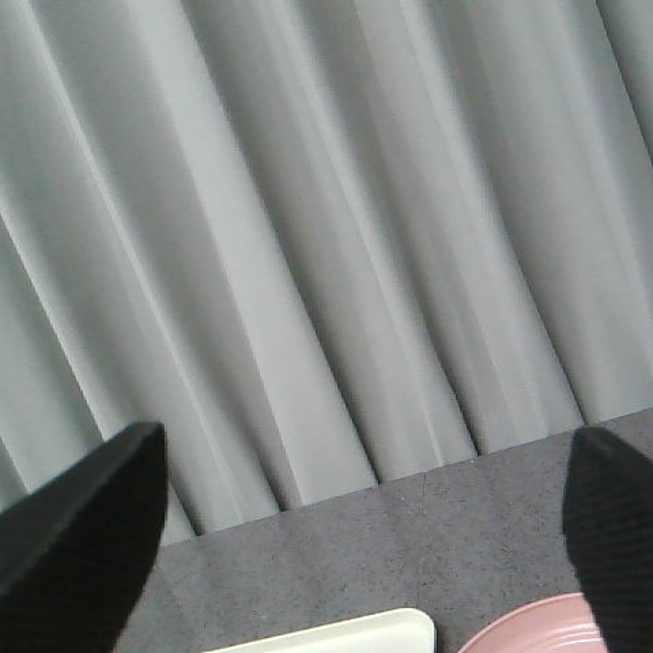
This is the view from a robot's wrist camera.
Given the gripper's current pointing direction, how far ahead of the fingertips is the pink plate in inches? Digits only.
10.4
Should the jaws be shifted right to match up with the pink plate? Answer yes or no.
Yes.
My camera shows the pink plate; should I move up or down in this frame to point straight at it?
down
